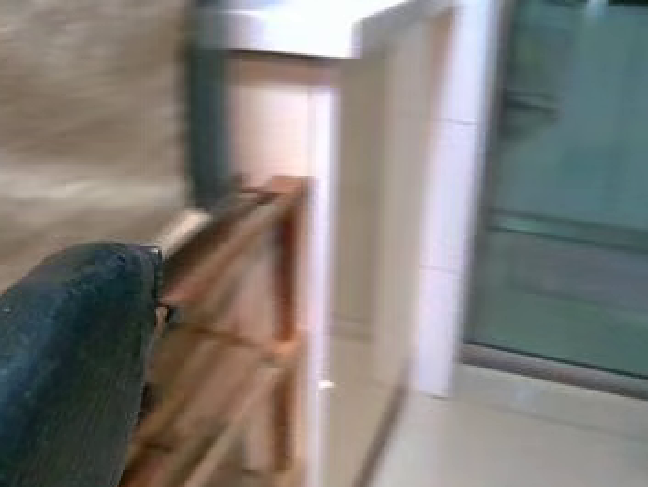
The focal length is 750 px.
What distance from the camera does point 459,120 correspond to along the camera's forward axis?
1.15 metres

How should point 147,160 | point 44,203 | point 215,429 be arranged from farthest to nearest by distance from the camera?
point 215,429 → point 147,160 → point 44,203

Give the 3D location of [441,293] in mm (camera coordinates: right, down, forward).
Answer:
(199, 83, 1271)

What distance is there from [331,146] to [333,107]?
0.04 m

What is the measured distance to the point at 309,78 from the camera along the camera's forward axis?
709mm

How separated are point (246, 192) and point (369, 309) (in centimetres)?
30.9

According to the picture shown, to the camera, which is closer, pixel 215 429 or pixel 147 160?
pixel 147 160

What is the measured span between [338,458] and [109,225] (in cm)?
58.9

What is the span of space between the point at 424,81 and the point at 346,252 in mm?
353

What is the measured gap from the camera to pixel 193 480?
0.63 meters

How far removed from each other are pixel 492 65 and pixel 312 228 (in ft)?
1.73

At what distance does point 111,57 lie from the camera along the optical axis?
425 mm

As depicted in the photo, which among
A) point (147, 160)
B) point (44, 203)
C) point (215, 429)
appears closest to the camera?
point (44, 203)

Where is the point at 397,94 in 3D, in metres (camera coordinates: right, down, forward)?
(0.092, -0.186, 0.923)

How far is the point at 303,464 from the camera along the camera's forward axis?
87.9cm

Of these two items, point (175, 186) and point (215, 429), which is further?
point (215, 429)

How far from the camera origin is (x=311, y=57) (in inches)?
27.62

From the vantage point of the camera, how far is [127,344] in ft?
0.29

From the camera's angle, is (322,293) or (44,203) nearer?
(44,203)

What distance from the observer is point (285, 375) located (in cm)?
81.4

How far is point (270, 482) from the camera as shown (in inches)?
33.75

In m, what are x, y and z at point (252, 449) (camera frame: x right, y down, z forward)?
(-0.076, 0.220, 0.826)

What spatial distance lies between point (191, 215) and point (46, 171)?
6.62 inches
